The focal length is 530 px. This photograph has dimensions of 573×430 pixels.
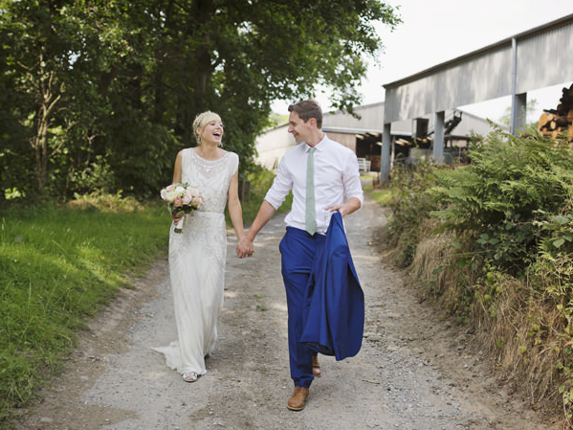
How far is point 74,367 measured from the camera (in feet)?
16.1

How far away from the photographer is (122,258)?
8.68m

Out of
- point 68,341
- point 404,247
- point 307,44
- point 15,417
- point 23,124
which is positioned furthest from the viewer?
point 307,44

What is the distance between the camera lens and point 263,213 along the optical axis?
16.0 ft

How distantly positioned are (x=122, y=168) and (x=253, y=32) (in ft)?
24.8

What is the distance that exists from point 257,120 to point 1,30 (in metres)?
8.93

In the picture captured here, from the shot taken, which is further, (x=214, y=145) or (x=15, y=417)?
(x=214, y=145)

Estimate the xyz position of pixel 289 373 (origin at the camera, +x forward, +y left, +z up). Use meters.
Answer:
(5.16, -0.03, -1.53)

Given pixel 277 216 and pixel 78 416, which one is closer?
pixel 78 416

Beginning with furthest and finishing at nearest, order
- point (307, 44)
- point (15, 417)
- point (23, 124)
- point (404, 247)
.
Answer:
point (307, 44) → point (23, 124) → point (404, 247) → point (15, 417)

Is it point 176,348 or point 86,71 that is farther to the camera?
point 86,71

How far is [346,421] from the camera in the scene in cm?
420

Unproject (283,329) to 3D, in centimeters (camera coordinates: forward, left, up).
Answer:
(654, 4, -140)

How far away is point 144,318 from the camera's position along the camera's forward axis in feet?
22.0

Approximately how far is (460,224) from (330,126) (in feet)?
118

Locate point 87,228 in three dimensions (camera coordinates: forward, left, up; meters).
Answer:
(10.05, 3.78, -0.25)

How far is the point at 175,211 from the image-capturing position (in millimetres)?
5313

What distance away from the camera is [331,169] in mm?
4595

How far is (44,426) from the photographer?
12.6 feet

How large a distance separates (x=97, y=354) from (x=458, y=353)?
145 inches

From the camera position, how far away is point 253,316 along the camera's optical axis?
705 cm

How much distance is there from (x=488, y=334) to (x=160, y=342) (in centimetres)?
347

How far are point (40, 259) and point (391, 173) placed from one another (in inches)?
450
